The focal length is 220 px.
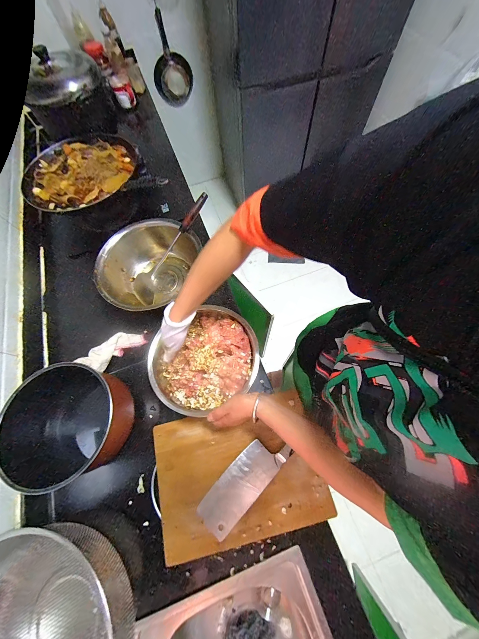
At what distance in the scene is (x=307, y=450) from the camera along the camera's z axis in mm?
363

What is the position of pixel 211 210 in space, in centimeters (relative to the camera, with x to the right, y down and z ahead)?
(-22.1, -86.5, 177.7)

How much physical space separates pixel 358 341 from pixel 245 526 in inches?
18.01

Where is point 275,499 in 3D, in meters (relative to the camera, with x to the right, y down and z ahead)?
(0.076, 0.379, 0.472)

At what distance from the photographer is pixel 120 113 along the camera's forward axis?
41.37 inches

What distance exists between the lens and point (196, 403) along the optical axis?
48.3cm

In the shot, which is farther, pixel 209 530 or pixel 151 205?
pixel 151 205

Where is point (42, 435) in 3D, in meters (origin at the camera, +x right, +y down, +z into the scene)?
(-0.445, 0.261, 0.506)

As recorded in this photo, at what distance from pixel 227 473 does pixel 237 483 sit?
2.8 cm

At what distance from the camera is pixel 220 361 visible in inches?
19.59

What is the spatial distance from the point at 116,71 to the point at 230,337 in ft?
4.395

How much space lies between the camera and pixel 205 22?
1119 mm

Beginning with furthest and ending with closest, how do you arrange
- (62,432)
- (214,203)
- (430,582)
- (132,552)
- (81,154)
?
(214,203) > (81,154) > (62,432) > (132,552) > (430,582)

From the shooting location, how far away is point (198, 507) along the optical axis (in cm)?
47.1

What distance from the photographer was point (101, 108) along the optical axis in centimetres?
76.6

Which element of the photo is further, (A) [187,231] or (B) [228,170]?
(B) [228,170]

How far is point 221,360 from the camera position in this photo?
0.502m

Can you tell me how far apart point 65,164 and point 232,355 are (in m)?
0.823

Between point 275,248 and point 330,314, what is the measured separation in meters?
0.302

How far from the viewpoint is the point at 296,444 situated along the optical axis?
37.5cm

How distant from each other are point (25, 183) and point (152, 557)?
1056mm

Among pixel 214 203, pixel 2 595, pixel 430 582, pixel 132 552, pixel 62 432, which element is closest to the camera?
pixel 430 582

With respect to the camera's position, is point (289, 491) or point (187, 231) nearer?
point (289, 491)
